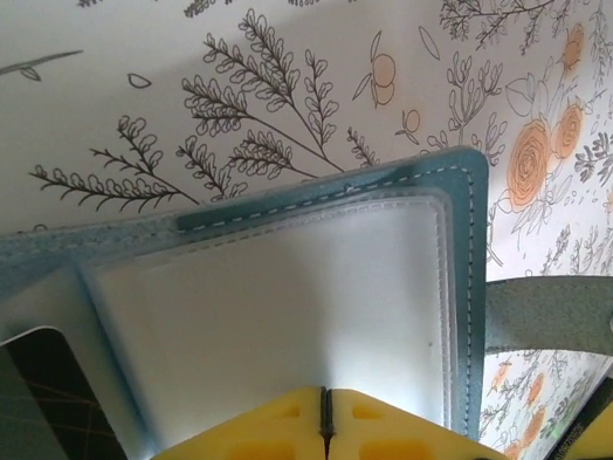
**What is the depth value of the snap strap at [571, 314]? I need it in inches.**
4.1

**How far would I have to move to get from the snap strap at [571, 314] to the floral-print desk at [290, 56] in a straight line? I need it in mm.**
90

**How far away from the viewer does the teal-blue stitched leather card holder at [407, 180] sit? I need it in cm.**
8.4

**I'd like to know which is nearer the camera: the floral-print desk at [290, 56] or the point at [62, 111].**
point at [62, 111]

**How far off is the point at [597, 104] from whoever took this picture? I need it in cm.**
23.6

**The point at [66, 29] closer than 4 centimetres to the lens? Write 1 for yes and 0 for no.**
0

